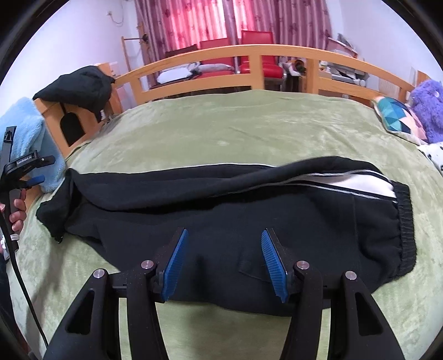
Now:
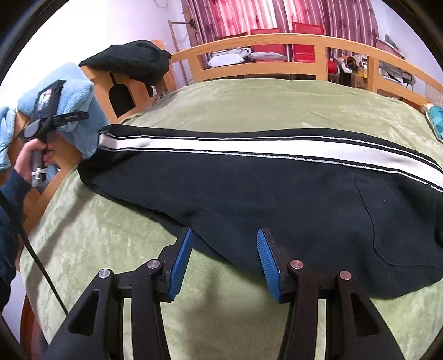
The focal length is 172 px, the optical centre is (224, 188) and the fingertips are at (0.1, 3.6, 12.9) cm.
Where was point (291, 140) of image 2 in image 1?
[190, 168]
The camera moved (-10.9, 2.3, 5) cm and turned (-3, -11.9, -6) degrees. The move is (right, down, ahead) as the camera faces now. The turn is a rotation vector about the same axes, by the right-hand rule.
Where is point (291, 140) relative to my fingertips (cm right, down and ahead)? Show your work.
Same point in image 1: (190, 168)
Lens distortion: too large to triangulate
Estimated depth ≈ 27.0 cm
Right of the camera ≈ 11.4 cm
Down from the camera ≈ -8.2 cm
Offset = (right, down, depth) - fingertips = (11.4, -8.2, 27.0) - (0.1, 3.6, 12.9) = (11.3, -11.8, 14.1) cm
Between the fingers? no
